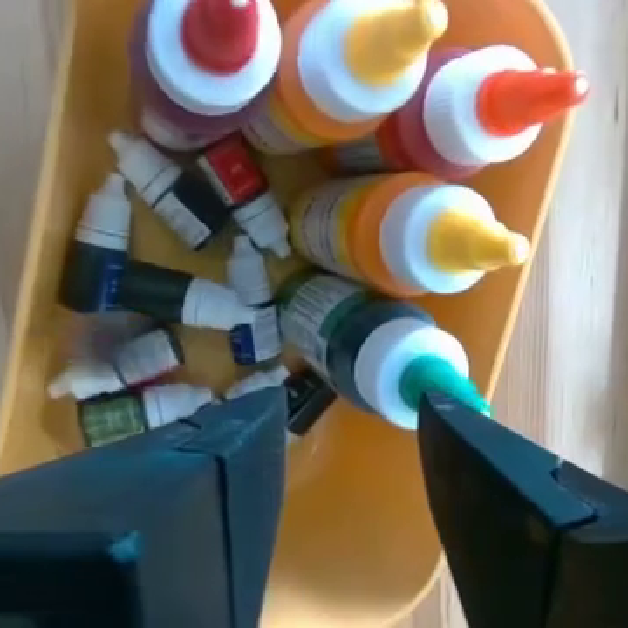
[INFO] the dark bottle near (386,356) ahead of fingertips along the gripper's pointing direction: 3.1 cm
